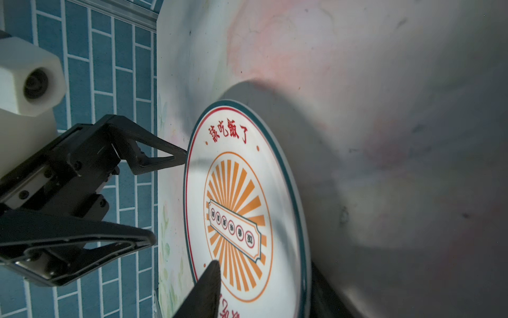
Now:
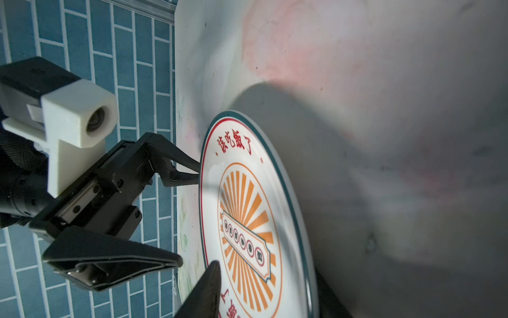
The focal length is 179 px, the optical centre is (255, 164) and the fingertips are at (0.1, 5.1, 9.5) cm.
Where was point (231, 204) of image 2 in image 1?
[221, 193]
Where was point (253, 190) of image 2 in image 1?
[245, 177]
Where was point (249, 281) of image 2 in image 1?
[236, 264]
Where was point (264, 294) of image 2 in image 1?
[252, 274]
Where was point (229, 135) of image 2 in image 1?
[222, 125]
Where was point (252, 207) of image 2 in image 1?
[244, 194]
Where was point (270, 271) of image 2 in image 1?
[260, 252]
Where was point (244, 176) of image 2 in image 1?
[237, 165]
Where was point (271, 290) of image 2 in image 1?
[261, 269]
